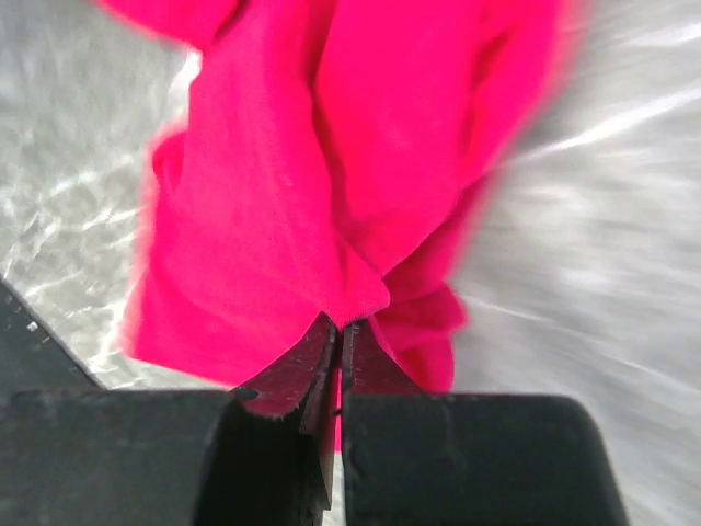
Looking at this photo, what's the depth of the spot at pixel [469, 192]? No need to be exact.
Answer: About 21 centimetres
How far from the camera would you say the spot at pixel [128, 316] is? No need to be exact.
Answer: About 29 centimetres
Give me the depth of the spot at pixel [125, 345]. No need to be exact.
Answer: About 30 centimetres
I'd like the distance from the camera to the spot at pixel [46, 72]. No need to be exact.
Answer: About 26 centimetres
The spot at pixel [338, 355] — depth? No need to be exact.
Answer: About 11 centimetres
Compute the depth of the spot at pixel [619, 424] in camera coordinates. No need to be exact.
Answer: About 24 centimetres
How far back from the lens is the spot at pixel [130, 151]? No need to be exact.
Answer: About 26 centimetres
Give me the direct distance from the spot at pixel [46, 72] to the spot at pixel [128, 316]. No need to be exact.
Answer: About 16 centimetres
